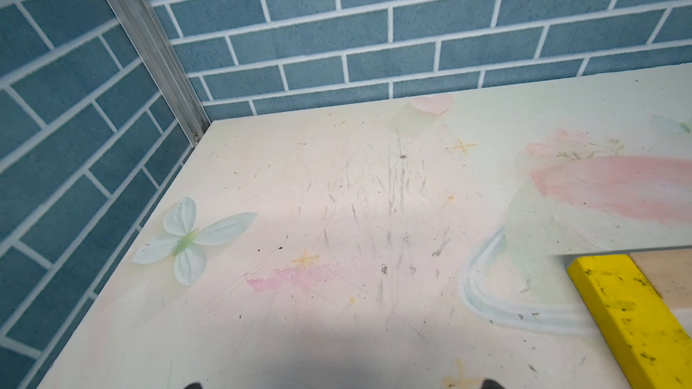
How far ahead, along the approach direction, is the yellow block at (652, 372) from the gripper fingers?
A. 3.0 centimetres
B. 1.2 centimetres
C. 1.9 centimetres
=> A.
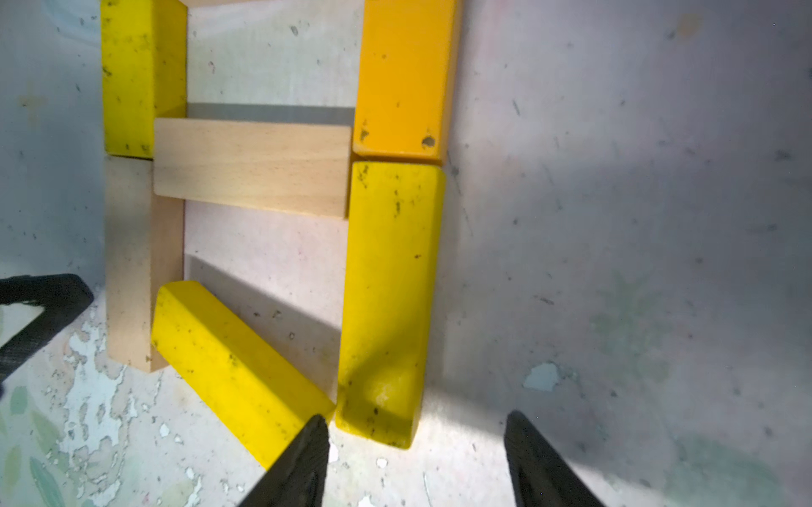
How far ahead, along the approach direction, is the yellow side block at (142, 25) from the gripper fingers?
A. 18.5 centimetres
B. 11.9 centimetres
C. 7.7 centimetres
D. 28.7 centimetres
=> C.
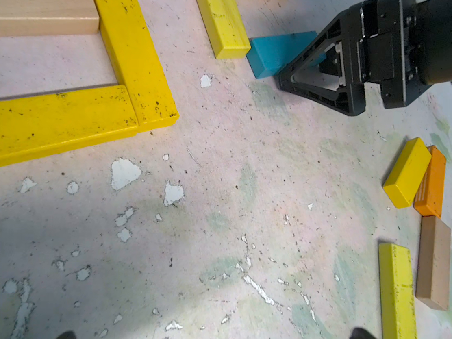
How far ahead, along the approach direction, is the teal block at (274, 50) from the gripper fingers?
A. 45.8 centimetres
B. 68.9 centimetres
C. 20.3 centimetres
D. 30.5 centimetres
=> C.
